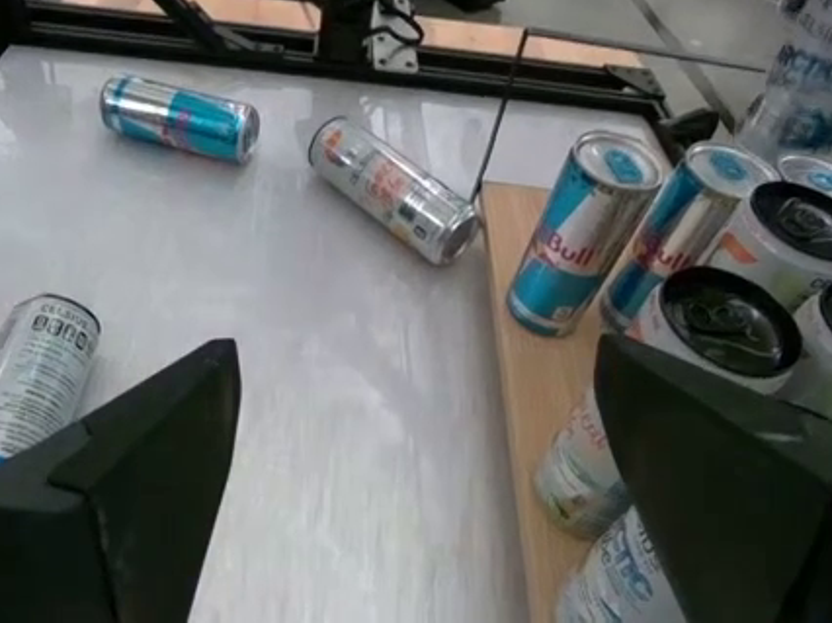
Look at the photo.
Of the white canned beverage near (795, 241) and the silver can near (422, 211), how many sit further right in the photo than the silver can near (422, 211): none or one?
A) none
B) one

B)

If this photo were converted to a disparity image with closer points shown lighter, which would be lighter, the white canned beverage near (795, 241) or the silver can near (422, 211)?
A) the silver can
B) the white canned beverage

B)

